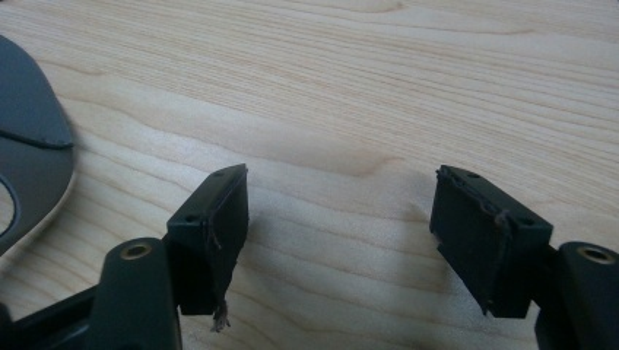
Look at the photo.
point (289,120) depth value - 13 centimetres
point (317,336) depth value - 9 centimetres
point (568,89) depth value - 14 centimetres
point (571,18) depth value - 16 centimetres
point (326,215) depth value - 11 centimetres
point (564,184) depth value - 12 centimetres
